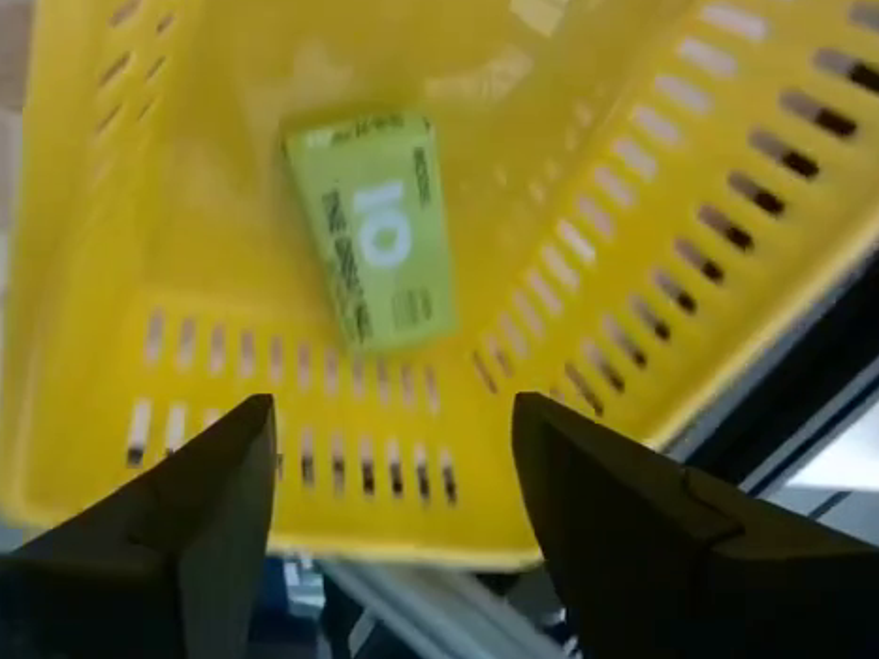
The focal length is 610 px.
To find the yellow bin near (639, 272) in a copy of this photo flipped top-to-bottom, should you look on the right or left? right
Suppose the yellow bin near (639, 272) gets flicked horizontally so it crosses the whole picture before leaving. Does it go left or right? left
